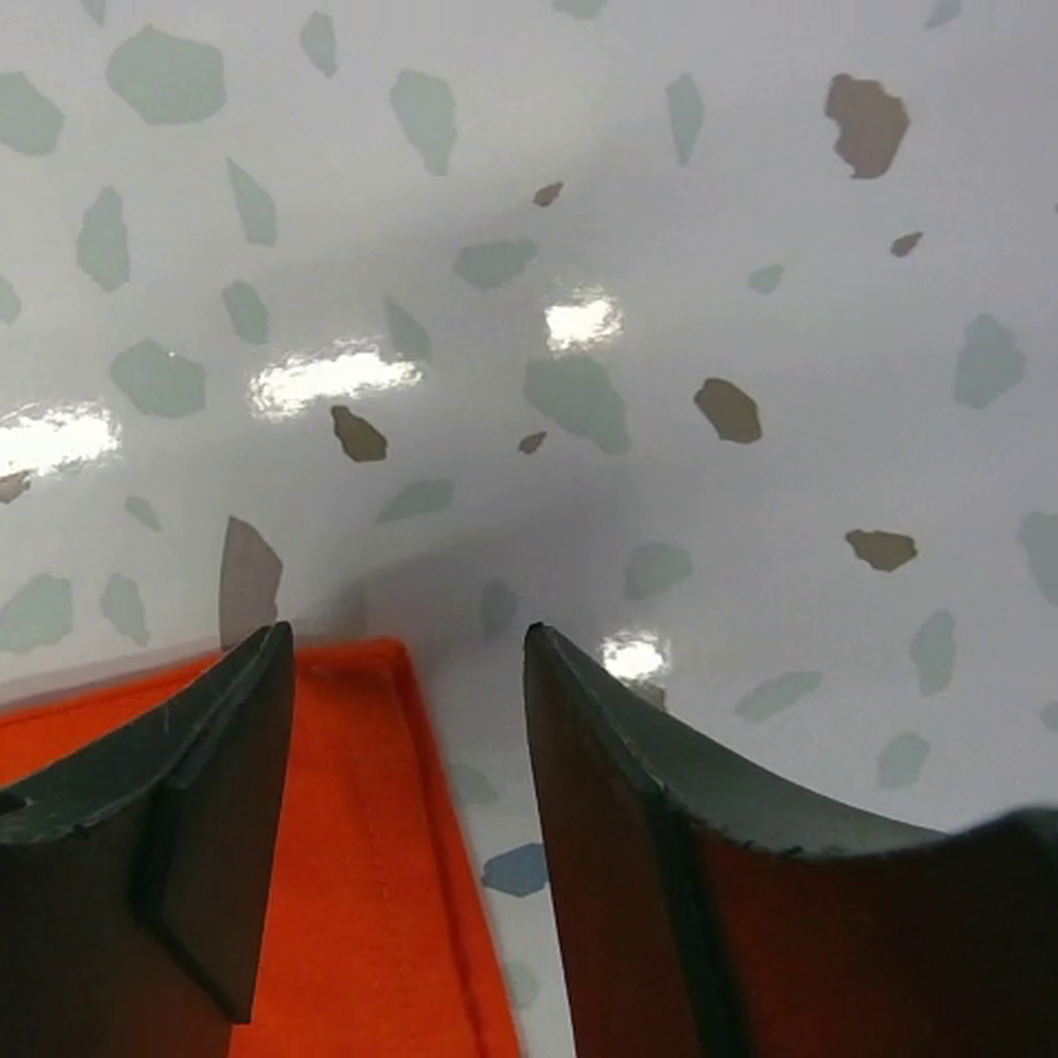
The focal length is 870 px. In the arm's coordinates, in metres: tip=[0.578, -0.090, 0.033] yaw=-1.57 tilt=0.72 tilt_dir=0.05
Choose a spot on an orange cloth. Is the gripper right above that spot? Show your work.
Orange cloth: at (380, 964)
Where the gripper would land: (411, 624)
Error right in the picture ≈ -0.007 m
Error up in the picture ≈ -0.074 m
Picture right, in the arm's axes = (cos(yaw), sin(yaw)) = (cos(-1.57), sin(-1.57)) = (0.001, -1.000)
Picture up, in the arm's axes = (-sin(yaw), cos(yaw)) = (1.000, 0.001)
Move = error right × picture right + error up × picture up = -0.007 × (0.001, -1.000) + (-0.074) × (1.000, 0.001) = (-0.074, 0.007) m
Target = tip + move = (0.578, -0.090) + (-0.074, 0.007) = (0.504, -0.083) m
Length of the move = √((-0.074)² + 0.007²) = 0.074 m
Lined up (within 0.02 m)? 0.074 ≥ 0.02, so no
